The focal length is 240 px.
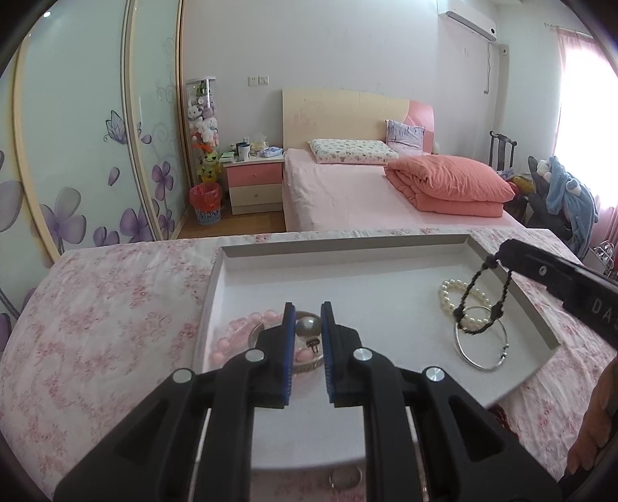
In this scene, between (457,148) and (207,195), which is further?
(457,148)

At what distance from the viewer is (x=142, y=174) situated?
3.537 feet

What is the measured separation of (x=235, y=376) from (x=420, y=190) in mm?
1247

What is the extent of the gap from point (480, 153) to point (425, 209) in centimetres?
217.5

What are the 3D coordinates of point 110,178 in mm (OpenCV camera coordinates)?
(-966, -357, 816)

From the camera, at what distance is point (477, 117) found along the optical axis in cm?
192.0

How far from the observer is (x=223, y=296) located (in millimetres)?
225

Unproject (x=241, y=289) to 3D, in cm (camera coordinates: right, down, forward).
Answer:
(-6.8, 3.8, 23.5)

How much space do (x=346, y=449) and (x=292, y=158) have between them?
1795mm

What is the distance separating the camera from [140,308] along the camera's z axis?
206 mm

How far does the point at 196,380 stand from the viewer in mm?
65

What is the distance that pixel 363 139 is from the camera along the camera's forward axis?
6.367 feet

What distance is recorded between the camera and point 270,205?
74.74 inches

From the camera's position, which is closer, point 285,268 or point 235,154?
point 285,268

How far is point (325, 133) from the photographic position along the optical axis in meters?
1.871

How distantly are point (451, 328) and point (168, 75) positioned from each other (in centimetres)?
214.3

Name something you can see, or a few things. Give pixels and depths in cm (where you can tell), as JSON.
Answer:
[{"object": "pink bead bracelet", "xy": [239, 328]}, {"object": "nightstand", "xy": [255, 181], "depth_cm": 175.7}, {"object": "small ring", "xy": [345, 479]}, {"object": "grey tray", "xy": [339, 249], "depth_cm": 26.2}, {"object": "pearl bracelet", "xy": [450, 291]}, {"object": "pink bed", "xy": [386, 189], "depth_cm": 128.3}]

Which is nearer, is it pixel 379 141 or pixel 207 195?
pixel 207 195
